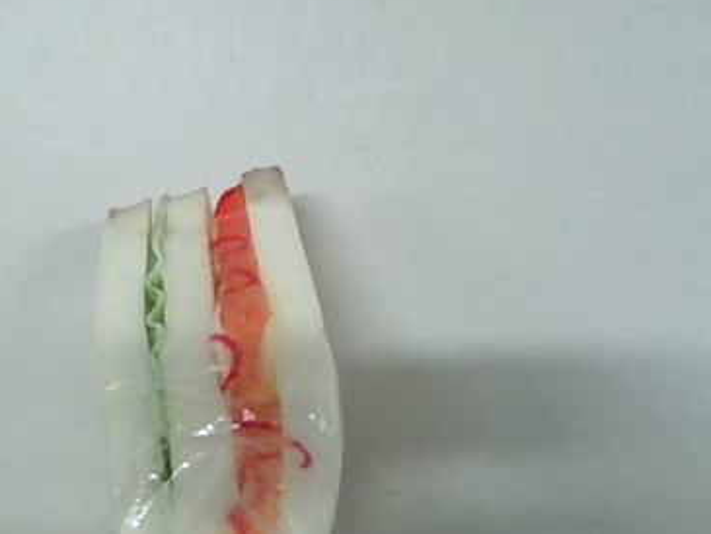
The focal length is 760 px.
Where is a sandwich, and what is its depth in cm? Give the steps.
Pixel: (217, 443)
Opposite edges: (112, 483), (342, 456)
Span in pixels = sqrt((342 - 112)^2 + (483 - 456)^2) = 232 px
Actual span ≈ 4.4 cm
Depth = focal length * actual span / span in pixels = 760 * 4.4 / 232 = 14.4 cm
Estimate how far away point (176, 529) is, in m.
0.133
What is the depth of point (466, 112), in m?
0.223
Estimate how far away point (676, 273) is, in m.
0.231
